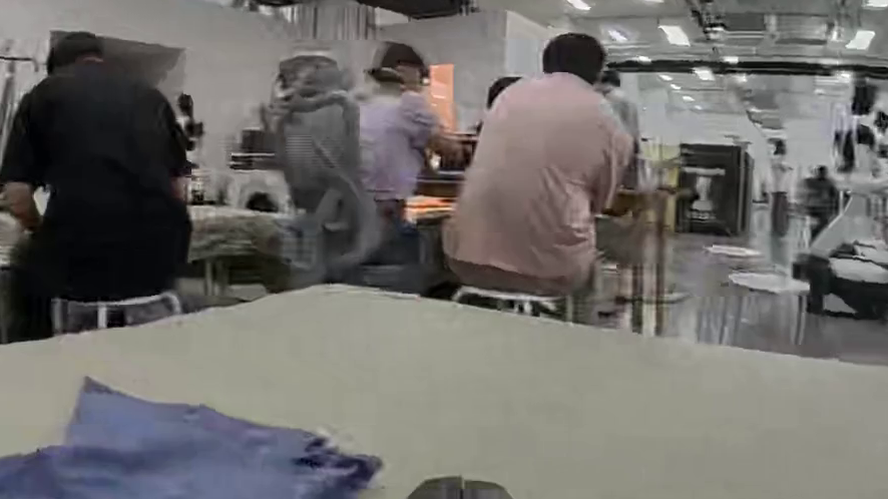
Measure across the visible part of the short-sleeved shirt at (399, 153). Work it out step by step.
Real span ≈ 39.1 cm
Edge pixels: (399, 93), (399, 200)
Span in pixels = 200 − 93 = 107 px
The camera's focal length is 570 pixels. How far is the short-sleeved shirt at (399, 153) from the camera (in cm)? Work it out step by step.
Depth = focal length × real span / span in pixels = 570 × 39.1 / 107 = 208.3 cm
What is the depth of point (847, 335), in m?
2.763
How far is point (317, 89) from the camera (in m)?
1.707
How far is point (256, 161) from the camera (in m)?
2.922
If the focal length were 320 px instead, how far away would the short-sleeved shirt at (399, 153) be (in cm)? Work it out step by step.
Depth = focal length × real span / span in pixels = 320 × 39.1 / 107 = 116.9 cm
